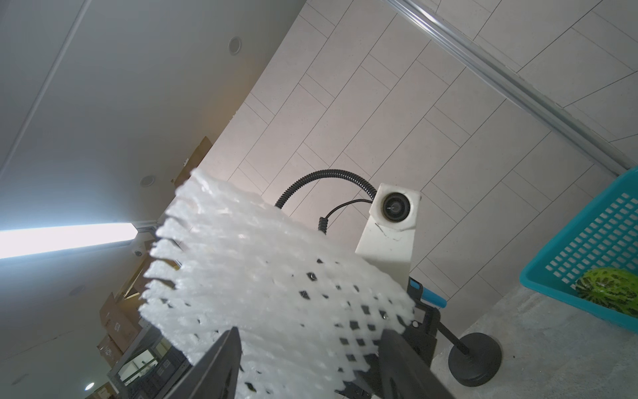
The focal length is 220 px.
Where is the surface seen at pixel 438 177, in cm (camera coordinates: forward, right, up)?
(64.2, 37.1, 9.1)

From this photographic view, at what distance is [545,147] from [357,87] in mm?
512

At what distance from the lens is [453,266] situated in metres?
0.638

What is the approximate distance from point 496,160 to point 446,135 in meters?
0.141

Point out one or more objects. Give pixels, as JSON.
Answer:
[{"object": "net", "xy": [276, 283]}]

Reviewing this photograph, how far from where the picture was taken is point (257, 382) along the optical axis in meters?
0.118

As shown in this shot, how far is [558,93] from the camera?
0.516m

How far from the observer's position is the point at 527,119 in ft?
1.892

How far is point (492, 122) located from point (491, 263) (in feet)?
1.165

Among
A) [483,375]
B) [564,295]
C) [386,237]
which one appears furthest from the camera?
[483,375]

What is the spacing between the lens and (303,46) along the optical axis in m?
0.725

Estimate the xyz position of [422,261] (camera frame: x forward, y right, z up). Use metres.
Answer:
(0.661, 0.337, -0.139)

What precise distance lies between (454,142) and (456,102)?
0.334 ft

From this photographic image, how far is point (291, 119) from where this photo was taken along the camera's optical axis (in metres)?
0.750

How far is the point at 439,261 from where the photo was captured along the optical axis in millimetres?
649

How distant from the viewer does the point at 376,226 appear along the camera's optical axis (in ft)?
0.683

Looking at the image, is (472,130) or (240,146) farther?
(240,146)

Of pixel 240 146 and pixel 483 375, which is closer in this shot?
pixel 483 375
